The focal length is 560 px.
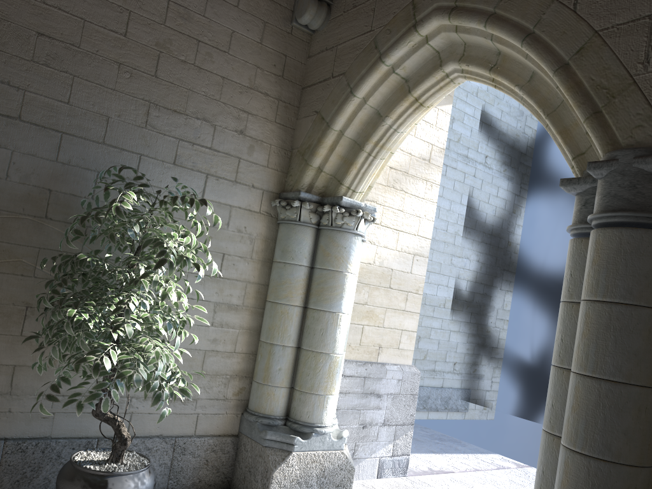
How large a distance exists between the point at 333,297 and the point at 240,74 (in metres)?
1.34

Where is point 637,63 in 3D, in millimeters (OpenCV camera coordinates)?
(987, -656, 1789)

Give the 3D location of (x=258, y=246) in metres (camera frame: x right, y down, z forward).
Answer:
(-0.39, -0.14, 3.26)

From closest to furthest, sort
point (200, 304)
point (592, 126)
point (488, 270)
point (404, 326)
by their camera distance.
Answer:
point (592, 126) → point (200, 304) → point (404, 326) → point (488, 270)

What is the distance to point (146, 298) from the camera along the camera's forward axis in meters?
2.72

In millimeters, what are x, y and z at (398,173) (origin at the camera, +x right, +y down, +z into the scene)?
(504, -672, 3898)

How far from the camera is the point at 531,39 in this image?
83.5 inches

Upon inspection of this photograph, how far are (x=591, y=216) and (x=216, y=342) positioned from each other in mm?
2054

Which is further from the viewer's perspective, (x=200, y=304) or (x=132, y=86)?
(x=200, y=304)

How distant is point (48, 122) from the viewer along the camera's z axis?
2.57m

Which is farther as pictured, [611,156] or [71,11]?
[71,11]

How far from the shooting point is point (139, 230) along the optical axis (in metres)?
2.30

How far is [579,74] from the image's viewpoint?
1942mm

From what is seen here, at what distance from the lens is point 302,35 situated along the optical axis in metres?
3.36

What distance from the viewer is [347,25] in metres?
3.10

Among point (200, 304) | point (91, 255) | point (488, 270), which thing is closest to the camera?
point (91, 255)

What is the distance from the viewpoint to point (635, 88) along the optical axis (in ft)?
5.84

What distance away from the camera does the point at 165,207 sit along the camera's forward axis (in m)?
2.65

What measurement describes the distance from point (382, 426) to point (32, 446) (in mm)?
2188

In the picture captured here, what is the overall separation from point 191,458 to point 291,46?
94.9 inches

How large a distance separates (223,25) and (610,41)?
1994 mm

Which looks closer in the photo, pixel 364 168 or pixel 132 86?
pixel 132 86

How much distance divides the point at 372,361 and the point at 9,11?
2.81 m
